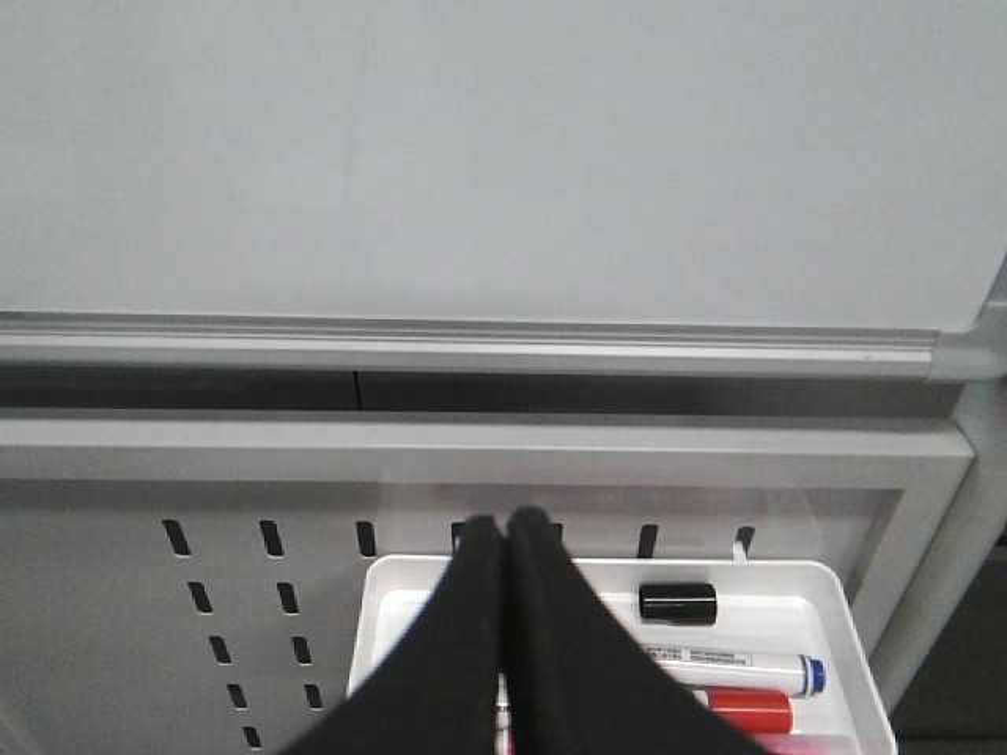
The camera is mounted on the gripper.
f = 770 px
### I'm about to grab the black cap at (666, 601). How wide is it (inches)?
Best guess: 0.6 inches.

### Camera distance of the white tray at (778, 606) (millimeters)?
About 331 millimeters.

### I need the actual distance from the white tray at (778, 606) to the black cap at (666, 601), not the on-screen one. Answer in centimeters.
Roughly 4.7 centimeters in a straight line.

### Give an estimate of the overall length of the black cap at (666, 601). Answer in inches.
around 1.3 inches

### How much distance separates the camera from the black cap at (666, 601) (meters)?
The black cap at (666, 601) sits about 0.332 meters away.

